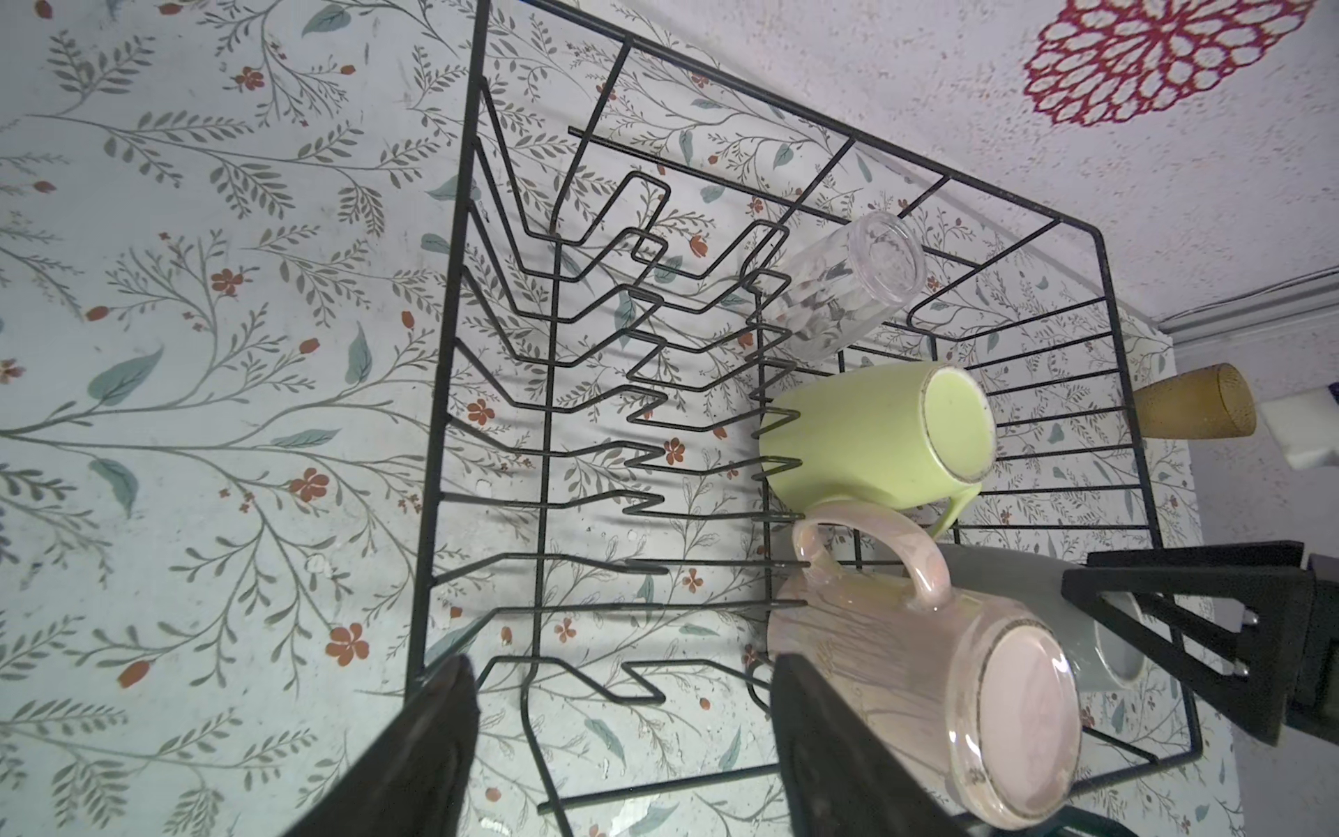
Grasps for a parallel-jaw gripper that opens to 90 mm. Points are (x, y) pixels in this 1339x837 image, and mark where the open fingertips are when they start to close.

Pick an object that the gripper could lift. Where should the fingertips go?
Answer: [[419, 279], [487, 292]]

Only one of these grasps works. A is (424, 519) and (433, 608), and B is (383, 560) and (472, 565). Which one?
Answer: B

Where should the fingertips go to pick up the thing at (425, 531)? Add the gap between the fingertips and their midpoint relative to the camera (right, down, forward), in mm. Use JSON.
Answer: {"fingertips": [[384, 569], [471, 568]], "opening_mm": 30, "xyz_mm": [-75, 54, 176]}

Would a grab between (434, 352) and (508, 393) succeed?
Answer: No

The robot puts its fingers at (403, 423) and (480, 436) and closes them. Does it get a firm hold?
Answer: Yes

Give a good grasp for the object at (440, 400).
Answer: [[402, 405], [486, 414]]

